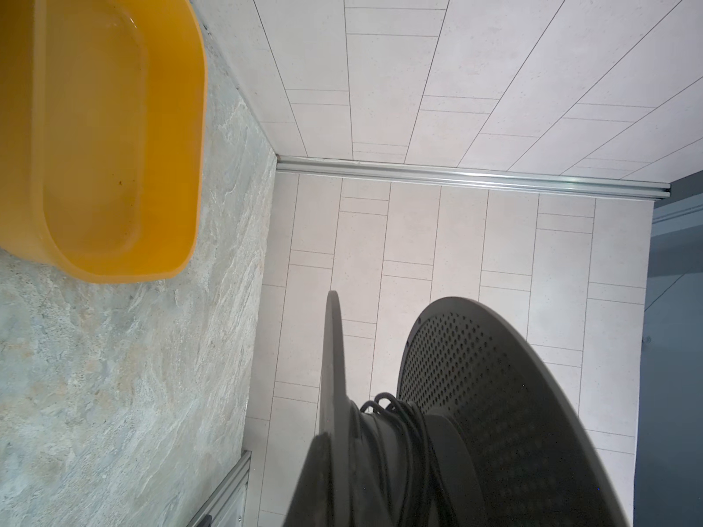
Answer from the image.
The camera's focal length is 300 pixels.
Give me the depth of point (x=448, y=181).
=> ~0.801m.
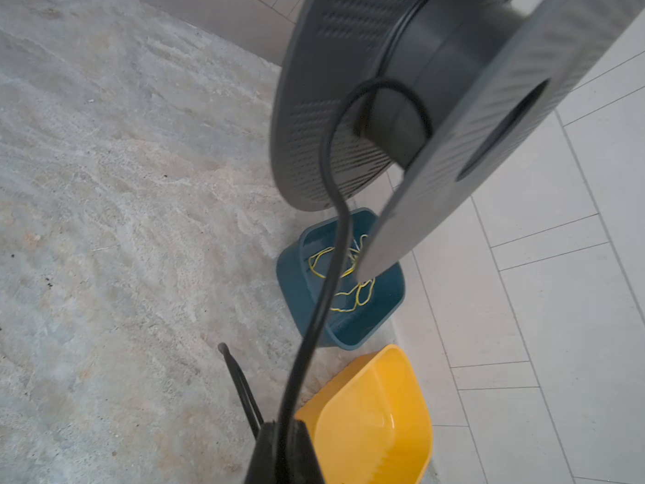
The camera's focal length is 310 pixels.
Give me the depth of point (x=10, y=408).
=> ~0.196m.
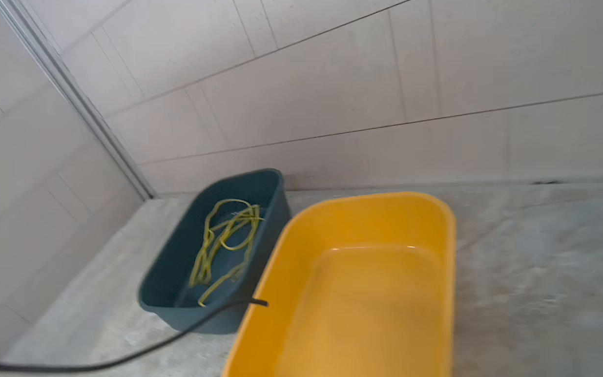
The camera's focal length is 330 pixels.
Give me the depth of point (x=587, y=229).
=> ~0.340m.
